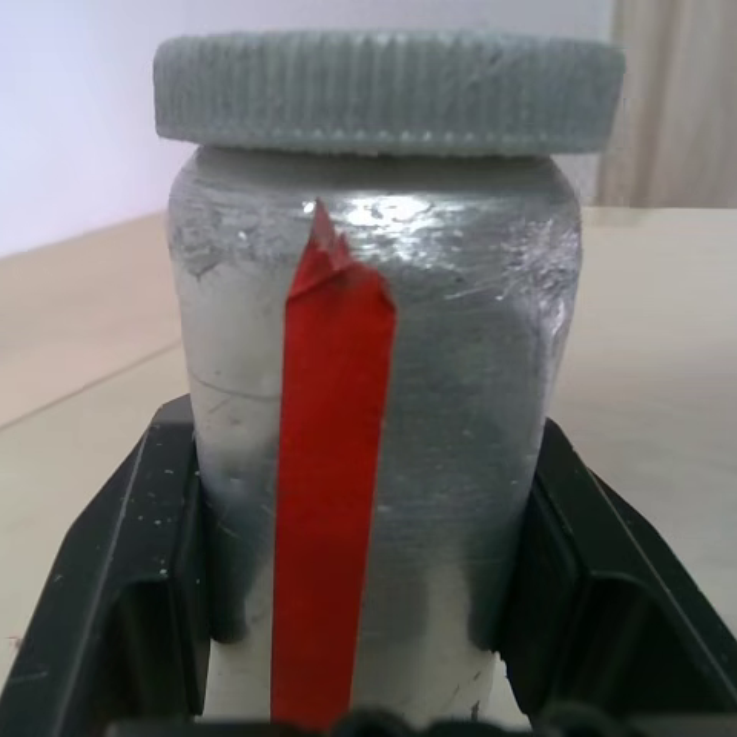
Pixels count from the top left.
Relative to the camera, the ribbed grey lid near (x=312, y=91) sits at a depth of 5.3 centimeters.
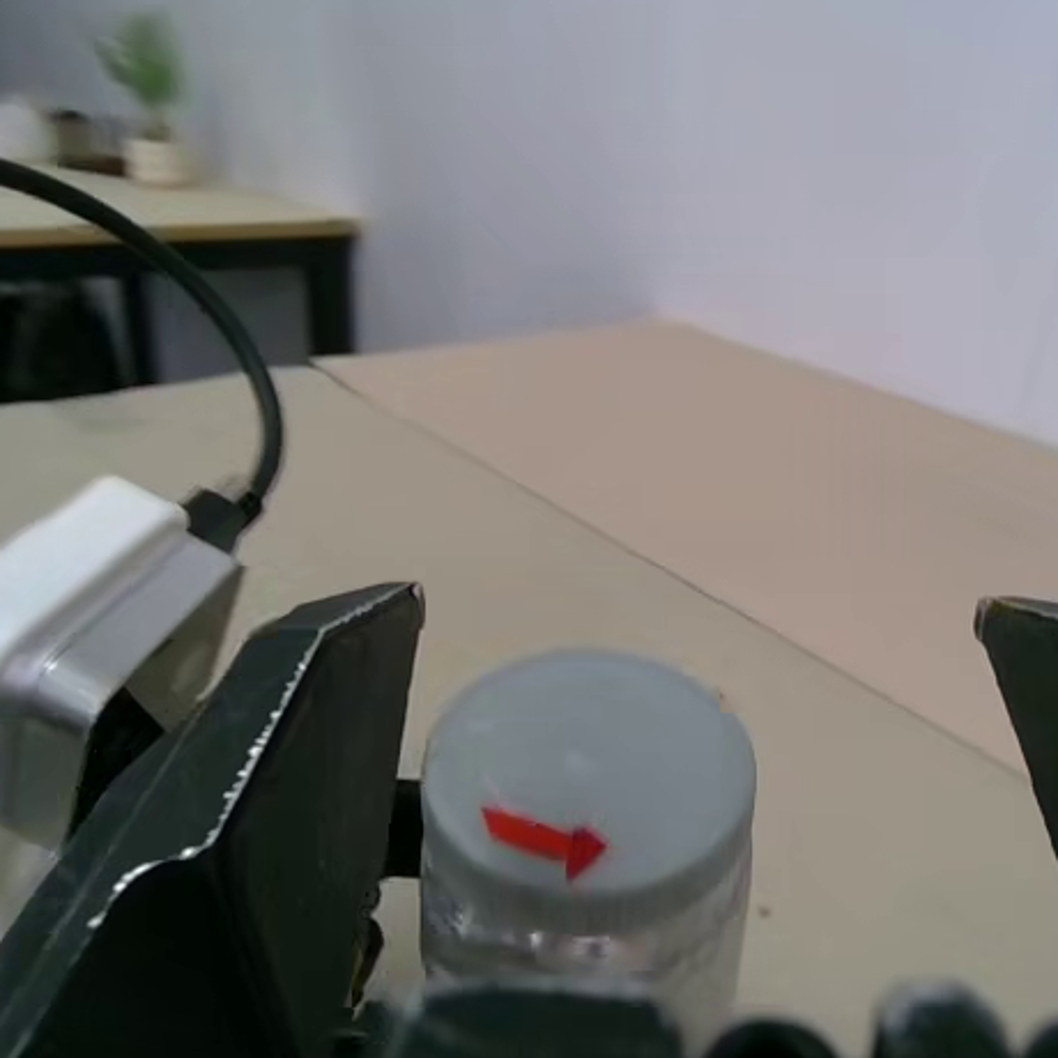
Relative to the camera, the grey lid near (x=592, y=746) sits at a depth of 13.8 centimeters.
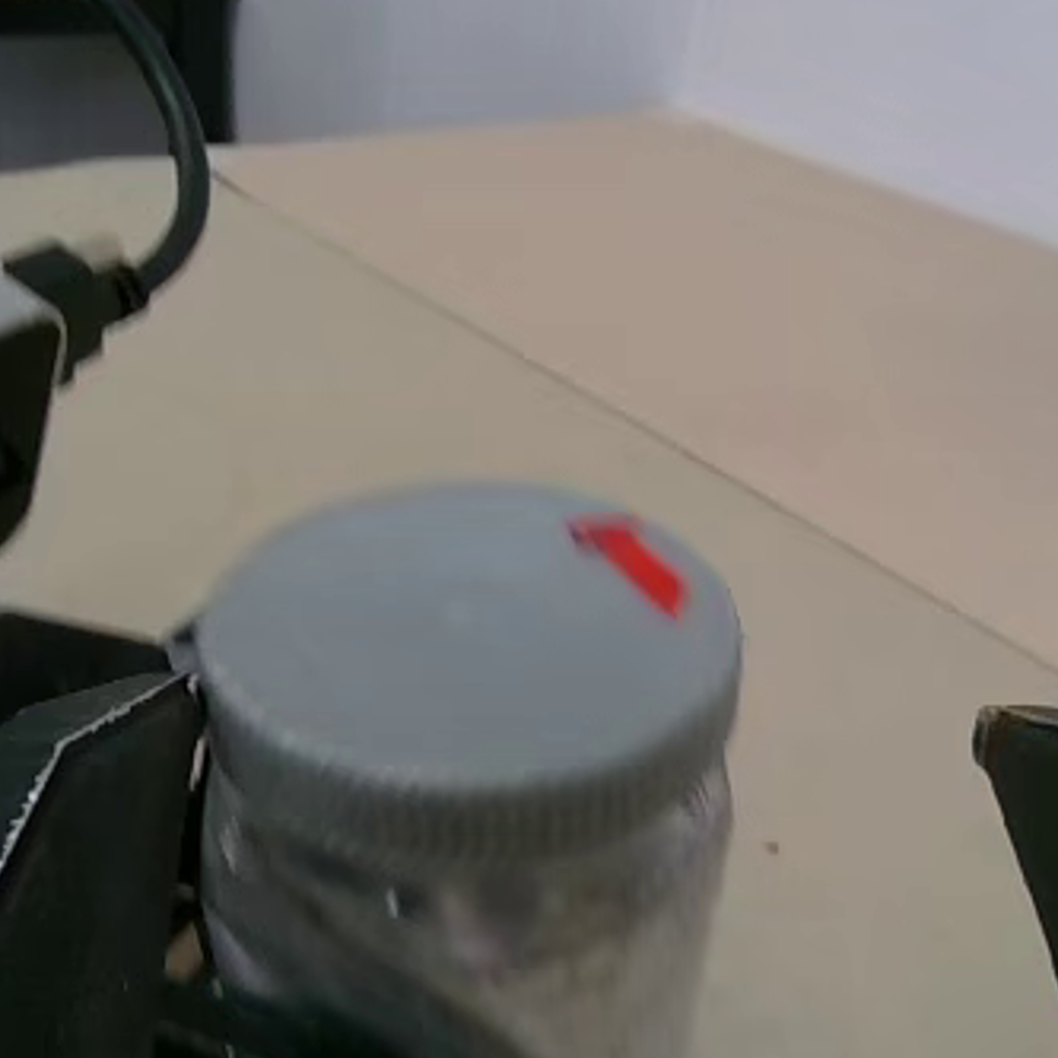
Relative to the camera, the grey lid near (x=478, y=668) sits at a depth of 10.5 centimeters.
